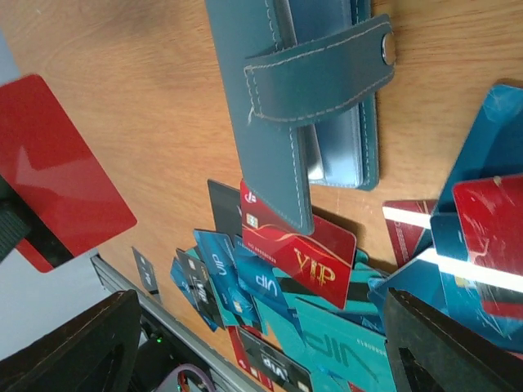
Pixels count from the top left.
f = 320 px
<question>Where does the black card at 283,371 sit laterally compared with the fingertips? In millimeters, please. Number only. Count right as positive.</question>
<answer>20</answer>
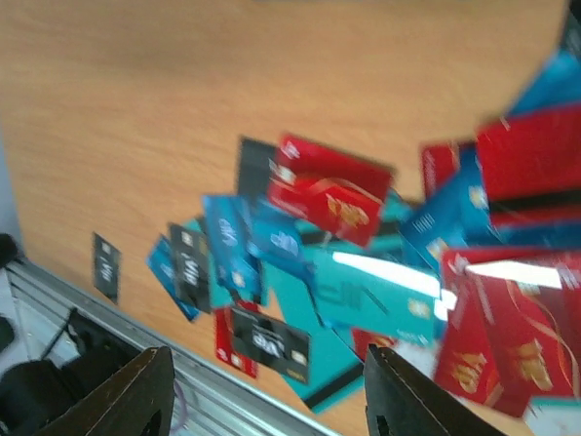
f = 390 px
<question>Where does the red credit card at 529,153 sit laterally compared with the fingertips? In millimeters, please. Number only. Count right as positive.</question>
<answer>128</answer>
